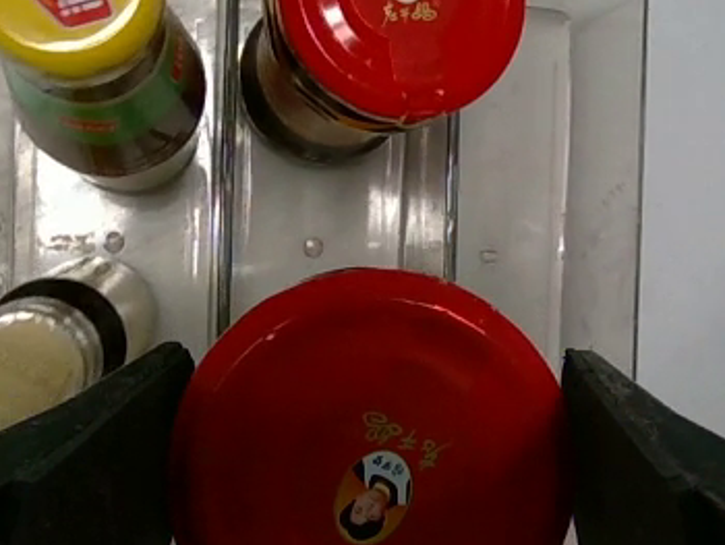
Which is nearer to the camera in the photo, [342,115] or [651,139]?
[342,115]

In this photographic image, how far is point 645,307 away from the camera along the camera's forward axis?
37.5cm

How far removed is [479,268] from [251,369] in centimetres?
24.5

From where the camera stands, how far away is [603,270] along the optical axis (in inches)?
13.26

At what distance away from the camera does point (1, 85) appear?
311 mm

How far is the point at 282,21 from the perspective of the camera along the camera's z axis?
202 mm

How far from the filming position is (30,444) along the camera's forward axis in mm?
98

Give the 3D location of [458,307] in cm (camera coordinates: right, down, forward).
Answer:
(1.5, 0.5, 12.4)

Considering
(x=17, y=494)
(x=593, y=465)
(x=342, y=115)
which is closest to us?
(x=17, y=494)

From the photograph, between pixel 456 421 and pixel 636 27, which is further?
pixel 636 27

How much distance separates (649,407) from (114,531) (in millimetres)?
73

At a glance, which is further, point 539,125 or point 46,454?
point 539,125

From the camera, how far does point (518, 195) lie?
1.182ft

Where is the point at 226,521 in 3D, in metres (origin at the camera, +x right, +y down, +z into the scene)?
(-0.021, 0.038, 0.126)

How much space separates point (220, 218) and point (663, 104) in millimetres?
212

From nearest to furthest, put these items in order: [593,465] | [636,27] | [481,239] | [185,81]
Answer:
[593,465] → [185,81] → [636,27] → [481,239]

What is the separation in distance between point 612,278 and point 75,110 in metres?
0.23

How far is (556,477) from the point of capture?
0.13 metres

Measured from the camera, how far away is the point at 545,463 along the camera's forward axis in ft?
0.41

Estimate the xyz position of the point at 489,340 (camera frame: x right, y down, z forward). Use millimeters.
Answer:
(20, 10, 123)

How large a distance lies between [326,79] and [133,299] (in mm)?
109

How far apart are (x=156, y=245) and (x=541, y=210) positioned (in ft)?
0.55

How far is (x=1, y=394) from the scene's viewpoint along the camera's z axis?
0.17 meters
